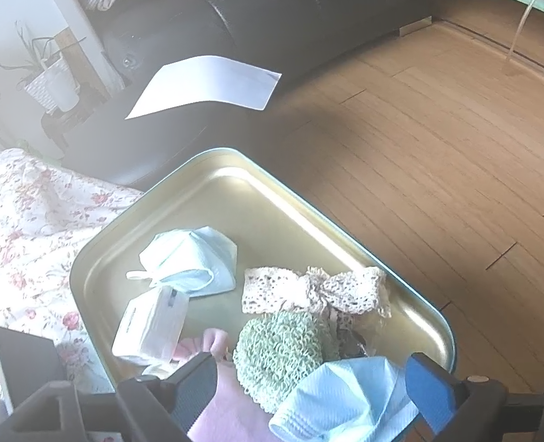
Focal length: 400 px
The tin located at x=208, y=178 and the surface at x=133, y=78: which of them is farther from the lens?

surface at x=133, y=78

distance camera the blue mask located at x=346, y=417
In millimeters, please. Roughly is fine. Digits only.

162

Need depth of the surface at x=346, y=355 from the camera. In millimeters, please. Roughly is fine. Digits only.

217

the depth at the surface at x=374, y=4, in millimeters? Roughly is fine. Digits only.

936

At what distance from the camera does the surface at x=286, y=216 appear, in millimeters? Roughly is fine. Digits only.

322

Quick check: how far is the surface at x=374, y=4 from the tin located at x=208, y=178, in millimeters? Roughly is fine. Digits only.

856

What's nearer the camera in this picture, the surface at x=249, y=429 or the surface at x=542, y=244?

surface at x=249, y=429

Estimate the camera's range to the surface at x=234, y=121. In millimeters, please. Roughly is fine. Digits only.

624

